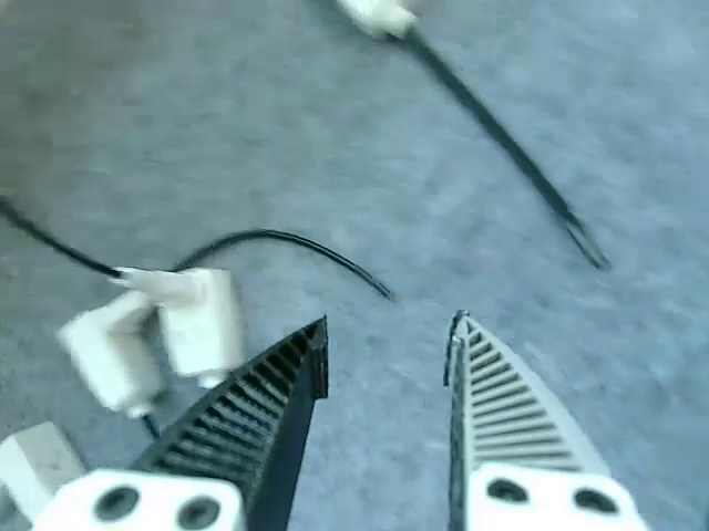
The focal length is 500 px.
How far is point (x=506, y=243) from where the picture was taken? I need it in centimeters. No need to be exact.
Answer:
Approximately 21 cm
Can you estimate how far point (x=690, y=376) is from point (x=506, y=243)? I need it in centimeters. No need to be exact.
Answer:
Approximately 9 cm
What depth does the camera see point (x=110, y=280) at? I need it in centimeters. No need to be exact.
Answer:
Approximately 28 cm
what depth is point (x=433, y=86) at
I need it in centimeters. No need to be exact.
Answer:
Approximately 22 cm
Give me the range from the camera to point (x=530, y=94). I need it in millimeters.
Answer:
Approximately 211 mm
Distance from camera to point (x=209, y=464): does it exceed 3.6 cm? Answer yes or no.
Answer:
Yes
